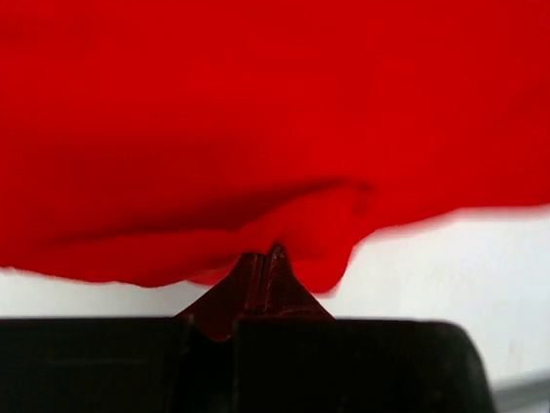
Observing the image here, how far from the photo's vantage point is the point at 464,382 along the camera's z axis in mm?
31

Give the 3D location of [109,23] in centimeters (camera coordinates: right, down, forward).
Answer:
(-8.9, -9.7, 20.6)

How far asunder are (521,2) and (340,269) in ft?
0.739

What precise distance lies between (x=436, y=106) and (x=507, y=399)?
0.310m

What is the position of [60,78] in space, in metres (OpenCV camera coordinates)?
(-0.115, -0.068, 0.206)

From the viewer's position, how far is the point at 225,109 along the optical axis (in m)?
0.229

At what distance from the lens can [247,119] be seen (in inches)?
9.19

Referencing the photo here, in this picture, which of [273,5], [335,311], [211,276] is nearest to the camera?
[273,5]

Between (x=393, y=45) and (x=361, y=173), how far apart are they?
3.37 inches

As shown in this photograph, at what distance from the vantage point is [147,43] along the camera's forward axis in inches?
8.37

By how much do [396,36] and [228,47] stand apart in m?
0.110

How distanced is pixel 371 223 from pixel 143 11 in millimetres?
198

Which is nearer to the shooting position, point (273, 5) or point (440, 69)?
point (273, 5)

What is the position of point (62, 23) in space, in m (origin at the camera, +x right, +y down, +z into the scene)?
(-0.111, -0.095, 0.201)

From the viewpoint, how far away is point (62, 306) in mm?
238

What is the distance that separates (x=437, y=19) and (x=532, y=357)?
1.097 ft

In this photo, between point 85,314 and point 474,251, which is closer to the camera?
point 85,314

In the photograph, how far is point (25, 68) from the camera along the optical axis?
20.2 cm

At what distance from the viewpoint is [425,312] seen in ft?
1.040

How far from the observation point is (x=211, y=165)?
0.773ft

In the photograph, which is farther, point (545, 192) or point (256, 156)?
point (545, 192)

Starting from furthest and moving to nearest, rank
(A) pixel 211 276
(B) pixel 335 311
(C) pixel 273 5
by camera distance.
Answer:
(B) pixel 335 311 → (A) pixel 211 276 → (C) pixel 273 5

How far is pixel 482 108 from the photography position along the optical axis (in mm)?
278
